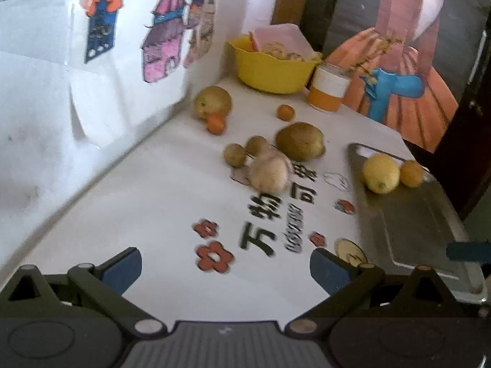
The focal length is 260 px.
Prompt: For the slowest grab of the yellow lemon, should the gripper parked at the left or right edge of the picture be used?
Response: left

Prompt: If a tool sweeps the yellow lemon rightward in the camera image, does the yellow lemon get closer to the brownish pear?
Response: no

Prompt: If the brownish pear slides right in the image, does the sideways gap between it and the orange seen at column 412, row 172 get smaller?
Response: yes

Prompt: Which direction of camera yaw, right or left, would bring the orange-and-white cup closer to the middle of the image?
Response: right

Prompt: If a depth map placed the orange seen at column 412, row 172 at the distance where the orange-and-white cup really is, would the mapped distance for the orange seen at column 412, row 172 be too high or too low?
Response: too high

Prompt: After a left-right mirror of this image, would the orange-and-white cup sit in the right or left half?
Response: left

